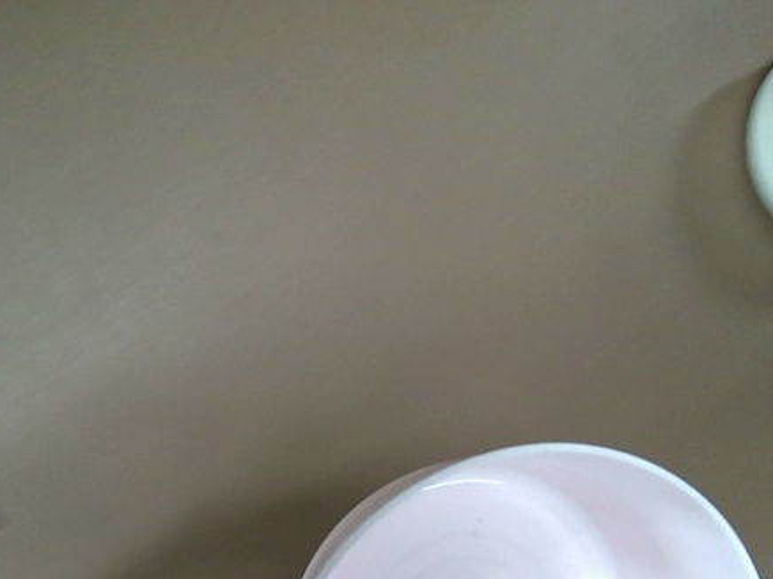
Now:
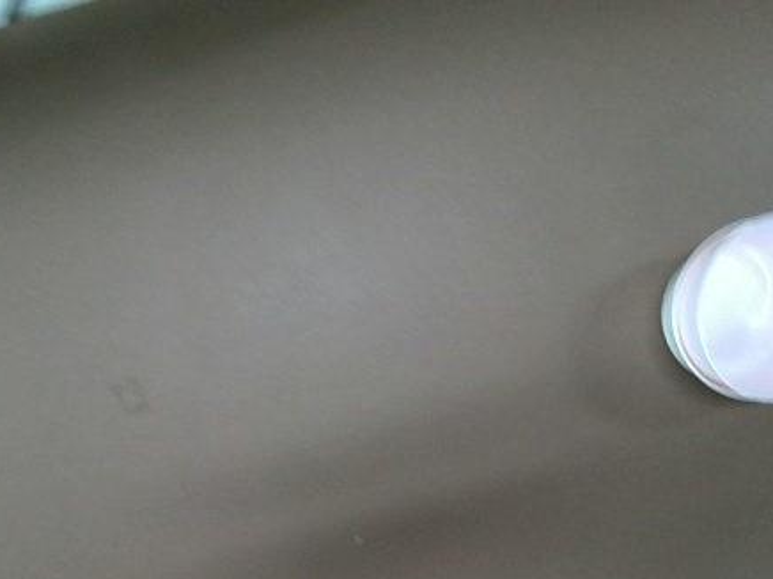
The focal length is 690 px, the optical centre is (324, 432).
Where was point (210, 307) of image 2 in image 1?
[70, 298]
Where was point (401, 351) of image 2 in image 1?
[418, 292]
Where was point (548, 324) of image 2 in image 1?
[611, 198]
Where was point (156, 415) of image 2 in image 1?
[25, 526]
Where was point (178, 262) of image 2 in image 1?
out of view
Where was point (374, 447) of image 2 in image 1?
[418, 459]
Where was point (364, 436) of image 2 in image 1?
[397, 447]
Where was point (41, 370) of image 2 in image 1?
out of view
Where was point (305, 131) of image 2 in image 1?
out of view
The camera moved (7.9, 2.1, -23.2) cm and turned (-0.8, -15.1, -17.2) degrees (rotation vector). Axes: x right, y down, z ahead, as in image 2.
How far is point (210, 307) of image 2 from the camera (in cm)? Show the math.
Same point in image 1: (70, 298)
Lens distortion: small
Corrected for the turn = (70, 298) rotated by (0.8, 15.1, 17.2) degrees = (308, 255)
Disparity in x = 308 - 210 = 98 px
Pixels from centre = 308 - 324 = -16 px
Depth = (focal length * move right - pixels from centre * move ahead) / disparity = (690 * 7.9 - (-16) * (-23.2)) / 98 = (5451 - 371.2) / 98 = 5079.8 / 98 = 51.8 cm
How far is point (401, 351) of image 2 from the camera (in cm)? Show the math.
Same point in image 1: (418, 292)
Lens distortion: small
Corrected for the turn = (418, 292) rotated by (0.8, 15.1, 17.2) degrees = (656, 336)
Disparity in x = 656 - 401 = 255 px
Pixels from centre = 656 - 324 = 332 px
Depth = (focal length * move right - pixels from centre * move ahead) / disparity = (690 * 7.9 - 332 * (-23.2)) / 255 = (5451 - (-7702.4)) / 255 = 13153.4 / 255 = 51.6 cm
